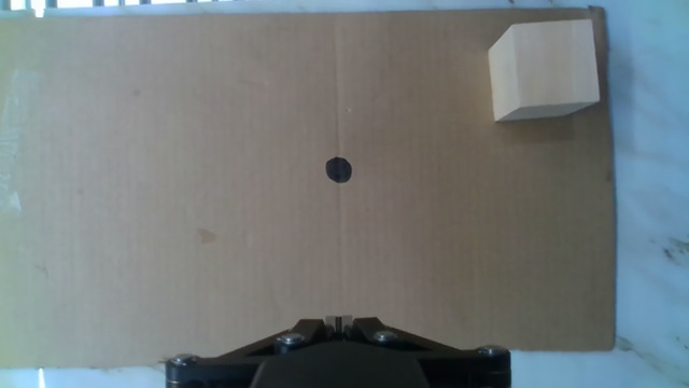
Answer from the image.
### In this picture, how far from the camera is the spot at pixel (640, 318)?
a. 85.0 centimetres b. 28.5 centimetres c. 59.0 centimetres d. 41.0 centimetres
d

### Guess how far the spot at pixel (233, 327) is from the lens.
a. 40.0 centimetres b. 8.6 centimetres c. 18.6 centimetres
a

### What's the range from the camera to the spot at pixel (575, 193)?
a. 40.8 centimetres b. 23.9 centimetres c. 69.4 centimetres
a

